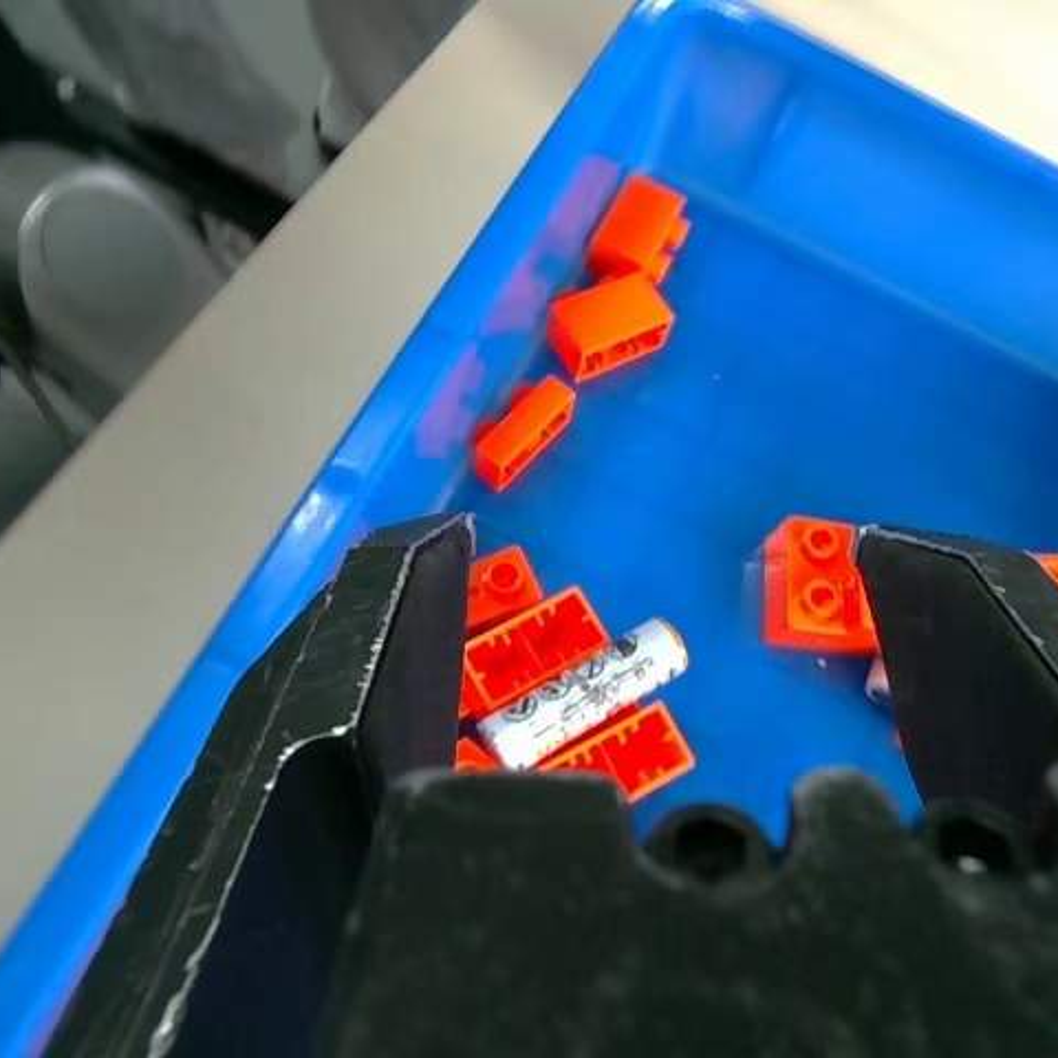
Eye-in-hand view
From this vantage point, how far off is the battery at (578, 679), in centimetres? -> Its depth is about 18.9 cm.
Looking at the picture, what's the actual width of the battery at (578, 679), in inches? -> Probably around 0.5 in.
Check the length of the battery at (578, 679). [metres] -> It comes to about 0.047 m.
